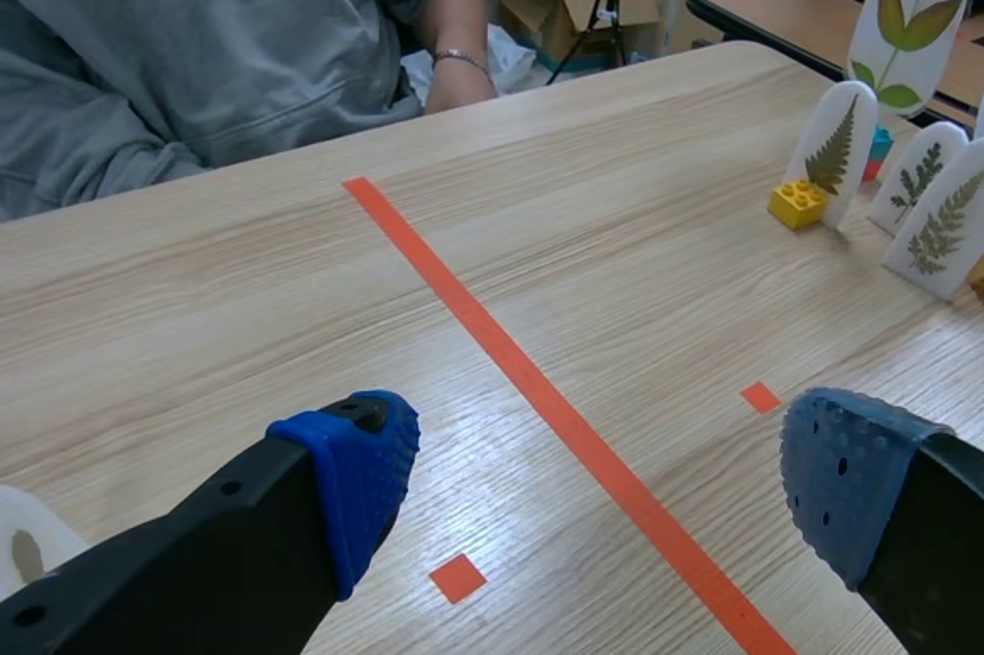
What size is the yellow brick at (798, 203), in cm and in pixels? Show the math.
Physical size ≈ 4.3 cm
Edge pixels: (776, 189), (820, 218)
Size in pixels = √((820 − 776)² + (218 − 189)²) = 53 px
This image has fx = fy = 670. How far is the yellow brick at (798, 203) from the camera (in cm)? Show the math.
Depth = focal length × physical size / size in pixels = 670 × 4.3 / 53 = 54.4 cm
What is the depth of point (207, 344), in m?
0.40
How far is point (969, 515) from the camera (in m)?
0.08
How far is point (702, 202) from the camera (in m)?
0.55
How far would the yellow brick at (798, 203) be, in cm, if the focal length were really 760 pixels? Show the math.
Depth = focal length × physical size / size in pixels = 760 × 4.3 / 53 = 61.7 cm
